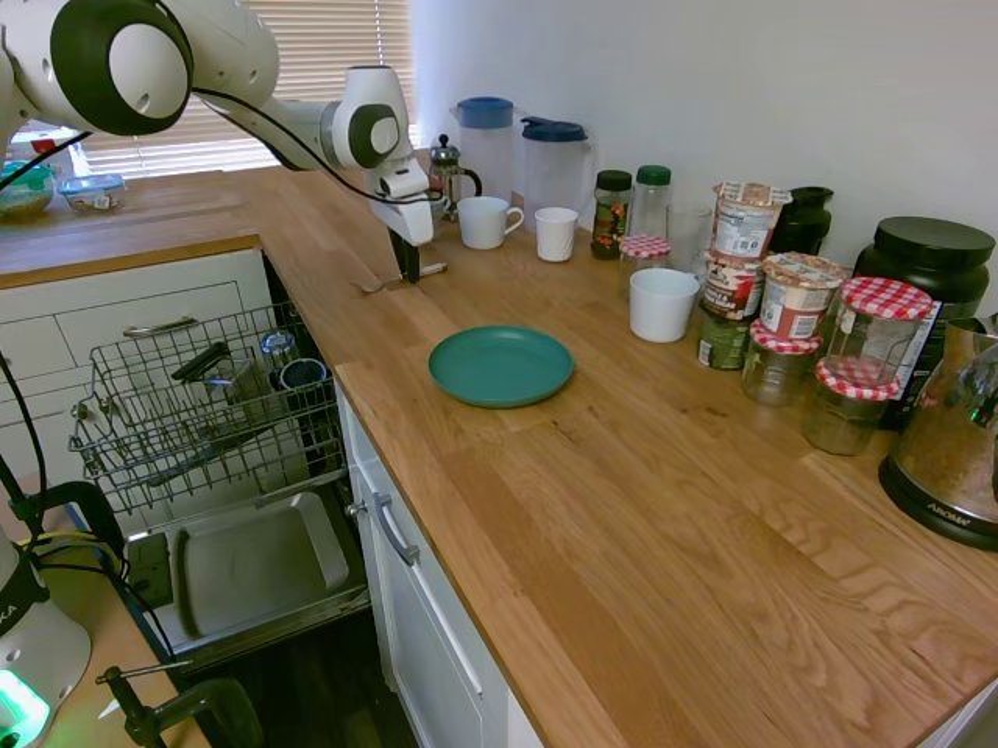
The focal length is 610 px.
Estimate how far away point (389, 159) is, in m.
0.944
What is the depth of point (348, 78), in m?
0.870
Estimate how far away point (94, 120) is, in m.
0.490
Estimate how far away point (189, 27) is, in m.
0.561
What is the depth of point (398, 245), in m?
1.074
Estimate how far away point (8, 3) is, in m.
0.469
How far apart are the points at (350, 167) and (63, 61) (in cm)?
43.3
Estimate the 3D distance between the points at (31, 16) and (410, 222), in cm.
52.9
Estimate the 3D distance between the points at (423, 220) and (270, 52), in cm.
34.3
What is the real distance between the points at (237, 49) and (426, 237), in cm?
39.9
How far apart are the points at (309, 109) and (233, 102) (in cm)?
20.5
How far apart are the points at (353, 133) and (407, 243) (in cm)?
22.8
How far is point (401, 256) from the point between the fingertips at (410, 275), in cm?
3.7
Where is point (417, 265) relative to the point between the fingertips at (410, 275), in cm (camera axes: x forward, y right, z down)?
-3.8, 1.6, -1.0
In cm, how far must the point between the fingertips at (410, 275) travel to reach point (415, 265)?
4.3
